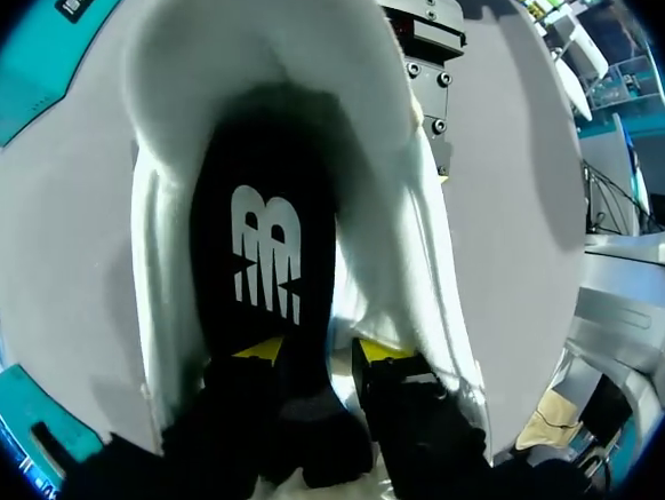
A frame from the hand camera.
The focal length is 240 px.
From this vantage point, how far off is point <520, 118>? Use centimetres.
Estimated at 15 cm.
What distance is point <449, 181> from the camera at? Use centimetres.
Looks like 14 cm.
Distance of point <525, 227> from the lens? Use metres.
0.16 m or so.
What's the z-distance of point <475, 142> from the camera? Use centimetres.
Looks like 14 cm.
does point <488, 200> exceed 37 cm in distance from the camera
no
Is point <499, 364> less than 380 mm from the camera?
yes
